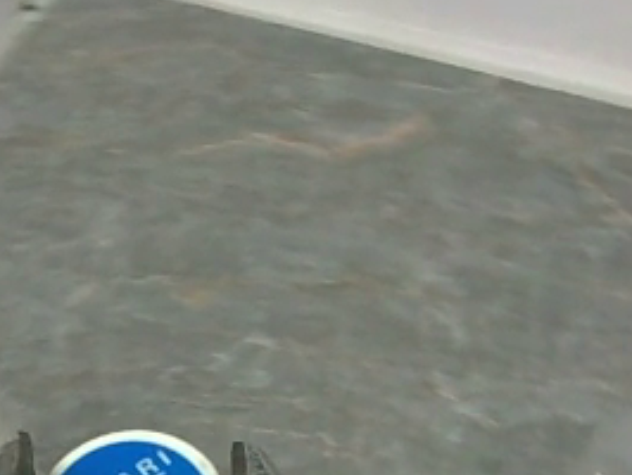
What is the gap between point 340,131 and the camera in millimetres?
705

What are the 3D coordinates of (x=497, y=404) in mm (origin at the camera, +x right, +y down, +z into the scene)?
(106, 100, 568)

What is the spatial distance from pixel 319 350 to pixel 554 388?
0.459ft

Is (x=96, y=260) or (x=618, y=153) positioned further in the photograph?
(x=618, y=153)

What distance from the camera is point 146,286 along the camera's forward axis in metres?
0.624

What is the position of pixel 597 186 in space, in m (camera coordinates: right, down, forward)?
(0.184, -0.032, 0.668)

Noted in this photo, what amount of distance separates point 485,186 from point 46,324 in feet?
1.029

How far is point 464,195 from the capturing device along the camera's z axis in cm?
66.6

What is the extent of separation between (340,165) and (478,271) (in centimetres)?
12.9

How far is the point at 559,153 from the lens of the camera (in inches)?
27.02

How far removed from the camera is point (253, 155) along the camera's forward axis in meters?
0.693

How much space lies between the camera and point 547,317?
0.605 meters

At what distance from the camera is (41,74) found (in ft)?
2.474

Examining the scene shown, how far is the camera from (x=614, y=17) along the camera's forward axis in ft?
2.295

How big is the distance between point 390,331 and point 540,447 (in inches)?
4.44

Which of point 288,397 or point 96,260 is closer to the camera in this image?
point 288,397

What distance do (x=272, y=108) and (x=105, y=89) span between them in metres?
0.136

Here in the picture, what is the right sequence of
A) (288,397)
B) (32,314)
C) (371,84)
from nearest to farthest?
(288,397) < (32,314) < (371,84)

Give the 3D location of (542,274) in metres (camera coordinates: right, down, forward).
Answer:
(0.141, 0.025, 0.625)

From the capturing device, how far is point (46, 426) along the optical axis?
559mm

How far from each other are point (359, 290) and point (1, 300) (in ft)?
0.800

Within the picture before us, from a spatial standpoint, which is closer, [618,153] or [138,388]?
[138,388]

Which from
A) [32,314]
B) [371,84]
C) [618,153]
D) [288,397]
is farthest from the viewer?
[371,84]
